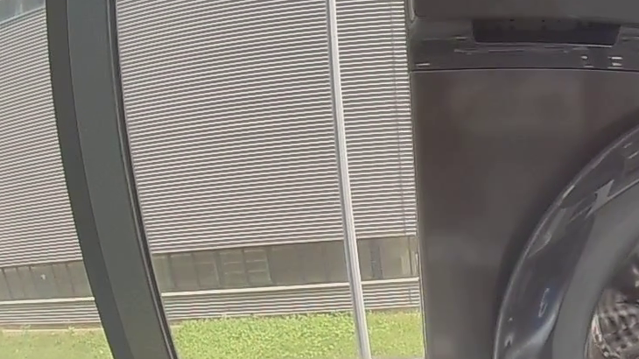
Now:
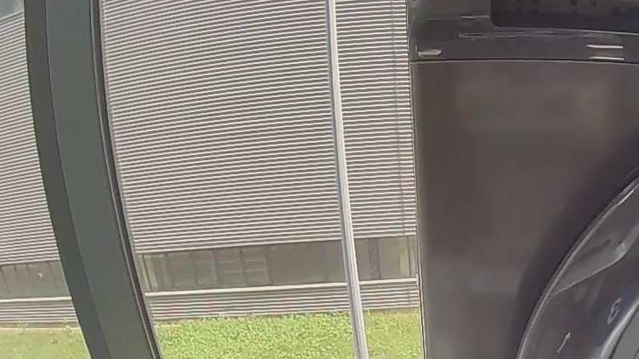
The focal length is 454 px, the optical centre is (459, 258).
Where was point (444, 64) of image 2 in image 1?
[439, 73]
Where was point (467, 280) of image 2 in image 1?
[457, 252]
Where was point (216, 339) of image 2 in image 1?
[219, 339]
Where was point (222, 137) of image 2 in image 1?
[232, 137]
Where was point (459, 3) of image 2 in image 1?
[446, 26]
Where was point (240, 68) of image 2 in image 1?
[248, 72]
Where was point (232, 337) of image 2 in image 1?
[241, 326]
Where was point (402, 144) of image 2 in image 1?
[401, 146]
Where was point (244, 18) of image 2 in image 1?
[252, 25]
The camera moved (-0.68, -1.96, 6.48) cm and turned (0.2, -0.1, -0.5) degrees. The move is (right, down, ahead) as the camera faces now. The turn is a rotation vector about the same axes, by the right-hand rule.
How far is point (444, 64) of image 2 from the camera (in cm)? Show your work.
Same point in image 1: (439, 73)
Lens distortion: too large to triangulate
Estimated depth ≈ 26.8 cm
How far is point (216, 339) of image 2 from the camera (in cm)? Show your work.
Same point in image 1: (219, 339)
Lens distortion: too large to triangulate
Estimated depth ≈ 104.2 cm
